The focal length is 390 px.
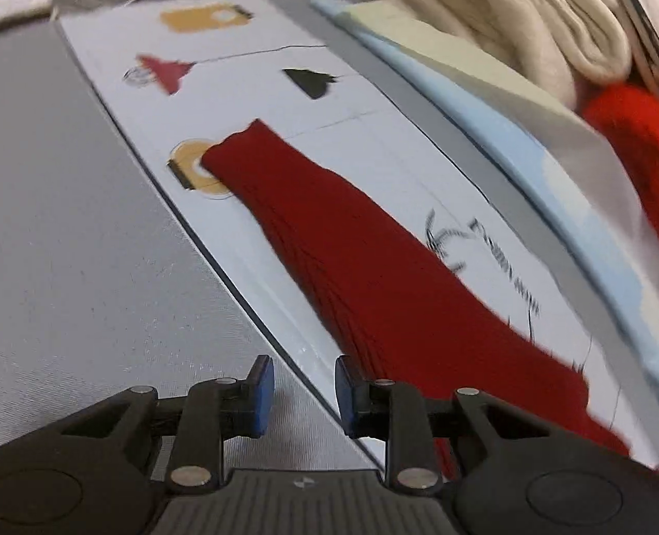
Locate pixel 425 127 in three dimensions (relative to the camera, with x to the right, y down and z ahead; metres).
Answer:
(0.116, -0.166, 0.431)

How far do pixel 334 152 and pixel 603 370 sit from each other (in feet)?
1.339

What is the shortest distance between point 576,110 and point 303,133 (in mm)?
495

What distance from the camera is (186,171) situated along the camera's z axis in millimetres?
265

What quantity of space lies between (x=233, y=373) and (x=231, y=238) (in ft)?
0.304

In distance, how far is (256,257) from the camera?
0.256m

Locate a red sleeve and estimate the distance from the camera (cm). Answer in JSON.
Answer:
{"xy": [318, 236], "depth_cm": 27.6}

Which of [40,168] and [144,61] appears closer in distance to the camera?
[40,168]

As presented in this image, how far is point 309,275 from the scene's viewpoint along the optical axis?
0.856 ft

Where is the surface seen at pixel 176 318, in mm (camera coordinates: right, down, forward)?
(-90, 30, 213)

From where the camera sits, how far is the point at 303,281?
0.259m

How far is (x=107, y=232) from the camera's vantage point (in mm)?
218

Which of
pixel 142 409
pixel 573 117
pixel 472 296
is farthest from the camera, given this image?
pixel 573 117

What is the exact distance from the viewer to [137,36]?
31.8 centimetres

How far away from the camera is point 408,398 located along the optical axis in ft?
0.317

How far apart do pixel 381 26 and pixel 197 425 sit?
0.584m

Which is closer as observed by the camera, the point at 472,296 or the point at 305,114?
the point at 472,296

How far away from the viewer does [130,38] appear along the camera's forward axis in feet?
1.027
